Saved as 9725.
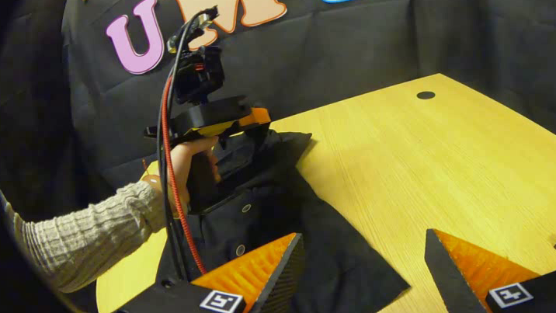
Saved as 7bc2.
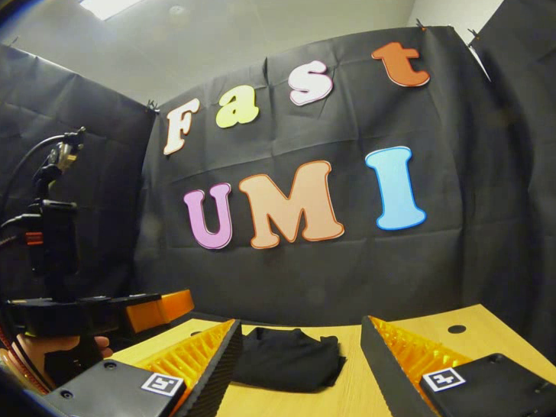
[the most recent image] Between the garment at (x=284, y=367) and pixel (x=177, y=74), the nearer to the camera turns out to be the garment at (x=284, y=367).
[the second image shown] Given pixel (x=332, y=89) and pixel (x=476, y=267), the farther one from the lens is pixel (x=332, y=89).
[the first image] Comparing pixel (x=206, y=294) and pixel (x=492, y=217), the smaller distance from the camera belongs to pixel (x=206, y=294).
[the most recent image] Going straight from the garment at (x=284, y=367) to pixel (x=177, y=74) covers 1.618 metres.
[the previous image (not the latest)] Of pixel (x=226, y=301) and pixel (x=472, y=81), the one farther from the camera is pixel (x=472, y=81).
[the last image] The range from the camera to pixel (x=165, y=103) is 1.226 metres.
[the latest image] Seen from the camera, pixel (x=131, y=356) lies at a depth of 0.525 metres.
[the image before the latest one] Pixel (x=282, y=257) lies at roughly 0.123 metres from the camera.
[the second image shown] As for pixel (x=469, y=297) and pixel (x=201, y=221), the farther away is pixel (x=201, y=221).
